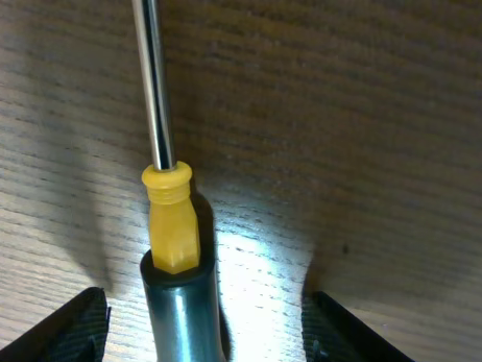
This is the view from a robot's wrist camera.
The gripper's vertical error to the screwdriver at [171, 223], expressed in its own frame, is 3.2cm up.
For the fingers to line up with the screwdriver at [171, 223], the hand should shift 0.7cm left.
